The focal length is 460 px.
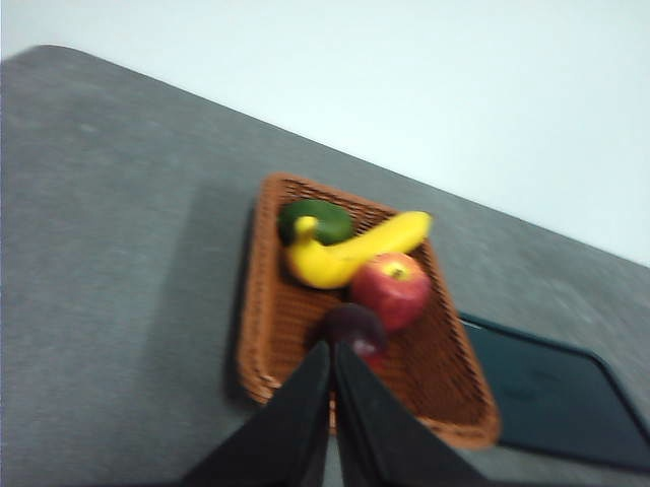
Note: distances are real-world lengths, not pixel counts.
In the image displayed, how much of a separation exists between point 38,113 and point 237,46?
28.2 centimetres

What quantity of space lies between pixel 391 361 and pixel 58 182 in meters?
0.348

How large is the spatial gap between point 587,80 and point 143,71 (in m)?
0.679

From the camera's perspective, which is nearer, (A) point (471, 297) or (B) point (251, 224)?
(B) point (251, 224)

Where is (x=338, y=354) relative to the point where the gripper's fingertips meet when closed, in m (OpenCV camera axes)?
(0.000, -0.003, -0.011)

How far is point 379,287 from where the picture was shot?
0.394 metres

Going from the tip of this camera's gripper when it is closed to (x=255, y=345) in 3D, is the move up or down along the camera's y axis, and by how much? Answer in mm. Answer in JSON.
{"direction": "down", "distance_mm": 35}

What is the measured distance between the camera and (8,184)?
1.310 feet

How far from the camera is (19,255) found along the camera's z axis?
34.8 cm

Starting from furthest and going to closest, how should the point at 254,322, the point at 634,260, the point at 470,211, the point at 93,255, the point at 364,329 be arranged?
the point at 634,260
the point at 470,211
the point at 93,255
the point at 364,329
the point at 254,322

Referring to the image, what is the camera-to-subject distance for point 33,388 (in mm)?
280

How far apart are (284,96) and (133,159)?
28.4 cm

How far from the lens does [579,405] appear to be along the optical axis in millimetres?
497

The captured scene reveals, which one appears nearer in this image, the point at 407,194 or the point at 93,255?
the point at 93,255

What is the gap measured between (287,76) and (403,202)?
0.260 m

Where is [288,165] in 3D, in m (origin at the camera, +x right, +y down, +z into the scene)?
(-0.062, -0.111, 0.655)

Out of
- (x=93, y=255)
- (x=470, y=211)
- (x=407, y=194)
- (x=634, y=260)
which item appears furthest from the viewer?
(x=634, y=260)

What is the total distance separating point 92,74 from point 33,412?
502mm

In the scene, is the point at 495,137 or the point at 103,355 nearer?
the point at 103,355

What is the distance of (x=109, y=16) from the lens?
0.631 metres

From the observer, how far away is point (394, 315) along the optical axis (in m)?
0.396

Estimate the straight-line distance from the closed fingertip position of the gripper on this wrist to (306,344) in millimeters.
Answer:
272

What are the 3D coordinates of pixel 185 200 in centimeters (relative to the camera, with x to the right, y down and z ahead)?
(-15.5, -4.6, 48.7)

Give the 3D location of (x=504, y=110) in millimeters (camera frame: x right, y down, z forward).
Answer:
(277, -217, 750)

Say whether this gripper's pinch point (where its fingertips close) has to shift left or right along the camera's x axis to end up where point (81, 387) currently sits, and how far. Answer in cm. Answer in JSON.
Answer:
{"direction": "left", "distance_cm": 15.9}

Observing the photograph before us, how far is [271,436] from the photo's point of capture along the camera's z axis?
0.078 meters

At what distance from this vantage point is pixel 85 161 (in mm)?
469
